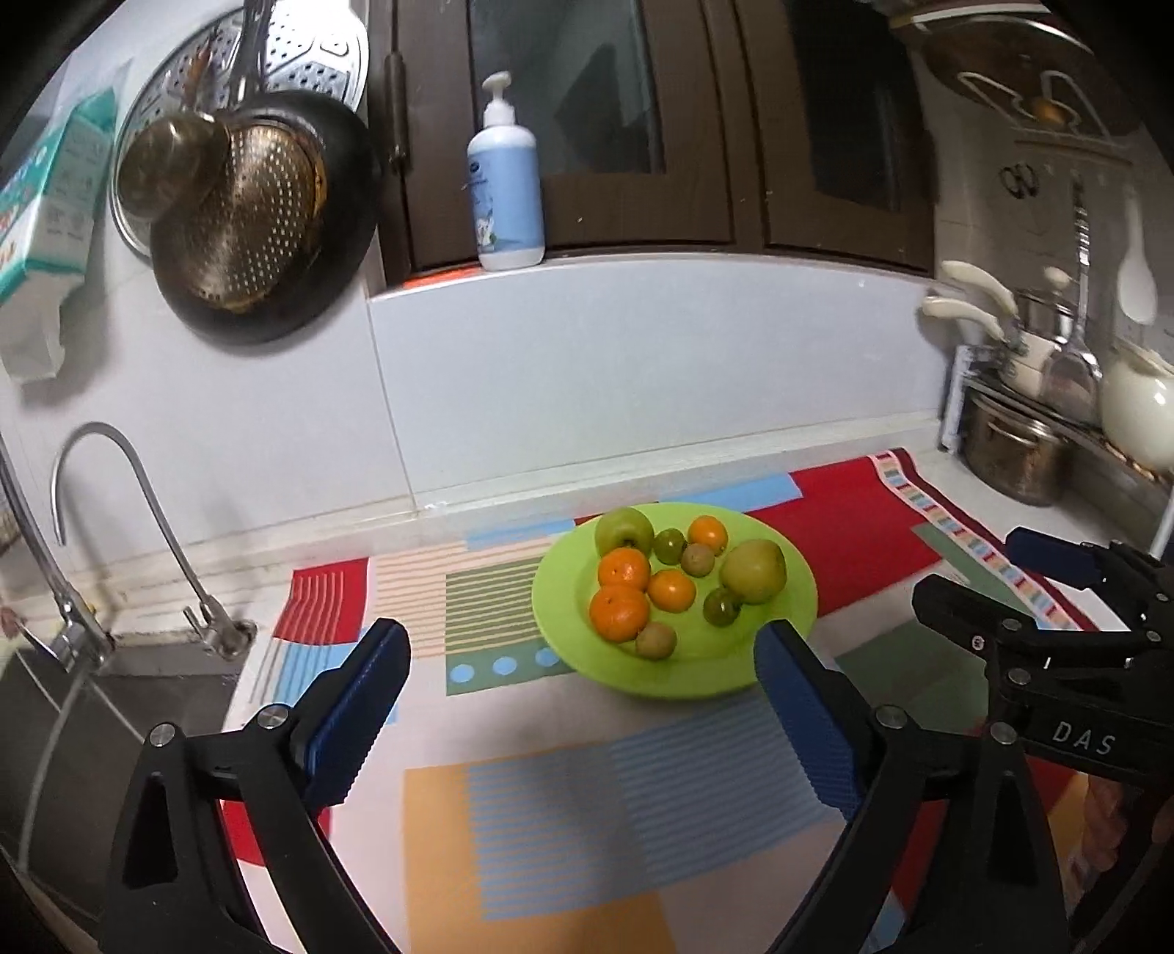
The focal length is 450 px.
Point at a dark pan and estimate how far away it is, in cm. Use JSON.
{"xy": [257, 221], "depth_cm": 22.0}
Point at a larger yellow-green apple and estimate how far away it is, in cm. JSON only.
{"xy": [753, 571], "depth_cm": 30.1}
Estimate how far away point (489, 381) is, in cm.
37.5
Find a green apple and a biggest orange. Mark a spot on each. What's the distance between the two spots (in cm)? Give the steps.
Green apple: at (623, 530), depth ≈ 35.6 cm
Biggest orange: at (619, 611), depth ≈ 29.2 cm
Offset across the image ≈ 5.0 cm
Depth offset = 35.6 - 29.2 = 6.4 cm
Total distance = √(offset across the image² + depth offset²) = √(5.0² + 6.4²) = 8.1 cm
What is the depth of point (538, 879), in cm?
16.6
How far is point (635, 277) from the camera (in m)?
0.356
